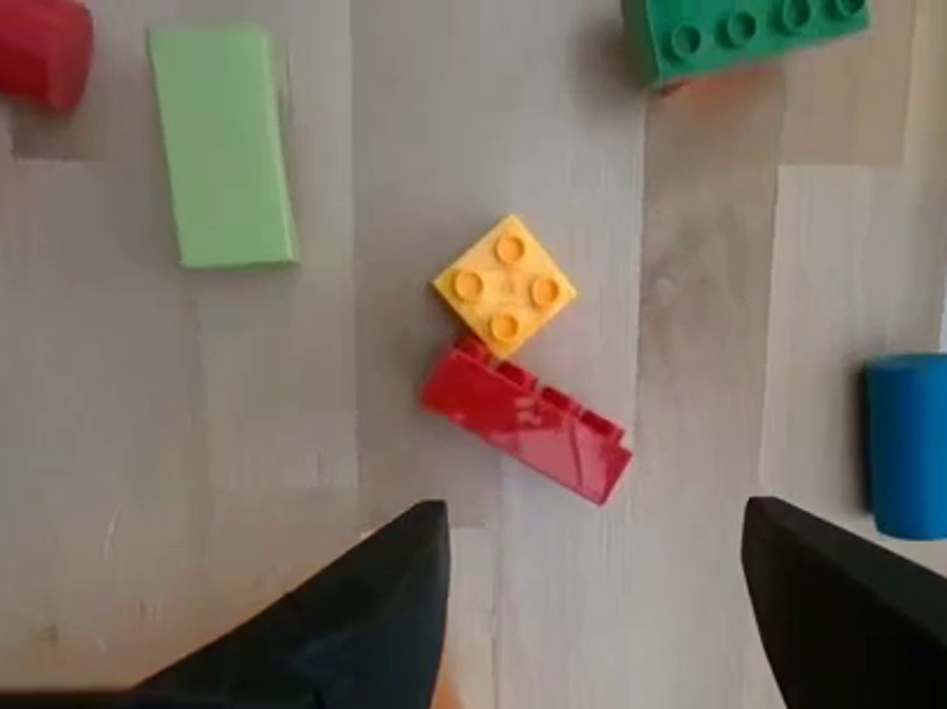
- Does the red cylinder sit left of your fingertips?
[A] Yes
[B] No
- A
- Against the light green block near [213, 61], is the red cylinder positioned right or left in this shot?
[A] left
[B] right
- A
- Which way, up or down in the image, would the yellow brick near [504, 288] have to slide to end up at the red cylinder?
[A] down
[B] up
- B
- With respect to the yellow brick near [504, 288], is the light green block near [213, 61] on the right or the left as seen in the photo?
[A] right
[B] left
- B
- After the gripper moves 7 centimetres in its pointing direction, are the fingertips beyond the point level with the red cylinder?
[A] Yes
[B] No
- B
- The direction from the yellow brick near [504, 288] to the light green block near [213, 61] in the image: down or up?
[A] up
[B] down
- A
